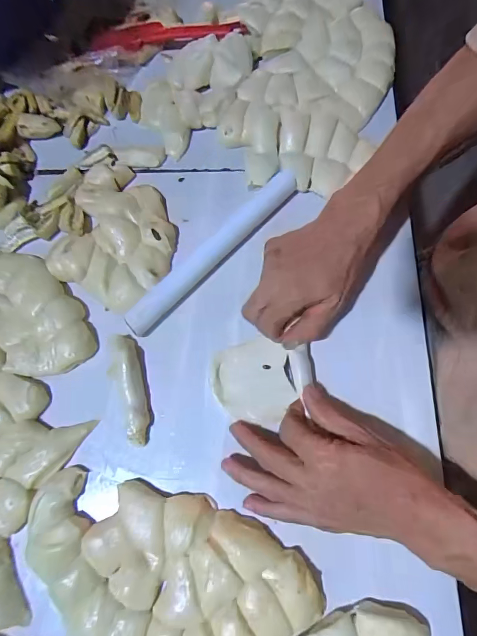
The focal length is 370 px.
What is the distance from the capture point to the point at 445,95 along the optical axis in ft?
0.969

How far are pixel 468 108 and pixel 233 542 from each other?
0.397 meters

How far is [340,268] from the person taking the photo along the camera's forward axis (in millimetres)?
305

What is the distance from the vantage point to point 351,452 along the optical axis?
267 mm

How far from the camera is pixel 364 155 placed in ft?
1.339

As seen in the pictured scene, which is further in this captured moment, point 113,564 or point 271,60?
point 271,60

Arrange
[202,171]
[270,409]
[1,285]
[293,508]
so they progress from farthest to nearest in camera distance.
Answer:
[202,171], [1,285], [270,409], [293,508]

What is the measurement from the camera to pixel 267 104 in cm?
42.9

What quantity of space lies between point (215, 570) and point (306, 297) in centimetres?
22.8

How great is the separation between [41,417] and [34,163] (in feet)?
0.985

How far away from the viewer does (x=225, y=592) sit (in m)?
0.284

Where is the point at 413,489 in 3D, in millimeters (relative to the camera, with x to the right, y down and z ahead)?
(122, 120, 256)

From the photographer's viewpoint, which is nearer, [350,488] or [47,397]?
[350,488]

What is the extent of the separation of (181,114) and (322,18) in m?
0.228

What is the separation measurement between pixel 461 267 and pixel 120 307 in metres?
0.318

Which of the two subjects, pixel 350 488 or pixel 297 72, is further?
pixel 297 72

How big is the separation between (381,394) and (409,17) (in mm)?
625

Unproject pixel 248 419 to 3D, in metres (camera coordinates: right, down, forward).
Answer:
(0.010, 0.094, 0.339)

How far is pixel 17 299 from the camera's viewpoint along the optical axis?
0.375m

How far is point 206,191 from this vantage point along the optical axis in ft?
1.380

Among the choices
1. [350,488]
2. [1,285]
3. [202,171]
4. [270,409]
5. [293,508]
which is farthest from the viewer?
[202,171]

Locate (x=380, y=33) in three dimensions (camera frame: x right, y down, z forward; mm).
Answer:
(180, -360, 463)

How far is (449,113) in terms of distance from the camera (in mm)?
296
